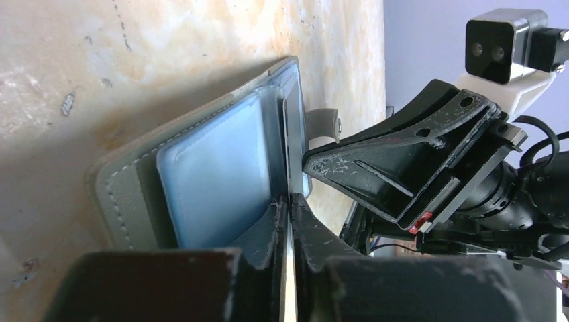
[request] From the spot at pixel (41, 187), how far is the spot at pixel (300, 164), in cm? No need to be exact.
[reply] 14
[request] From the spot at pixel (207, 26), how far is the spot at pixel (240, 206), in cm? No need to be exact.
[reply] 8
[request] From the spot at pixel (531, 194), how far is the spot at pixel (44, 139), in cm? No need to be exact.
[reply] 29
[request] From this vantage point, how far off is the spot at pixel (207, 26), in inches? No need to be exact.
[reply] 5
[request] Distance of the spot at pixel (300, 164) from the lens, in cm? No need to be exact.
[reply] 19
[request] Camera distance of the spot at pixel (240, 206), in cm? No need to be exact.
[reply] 11
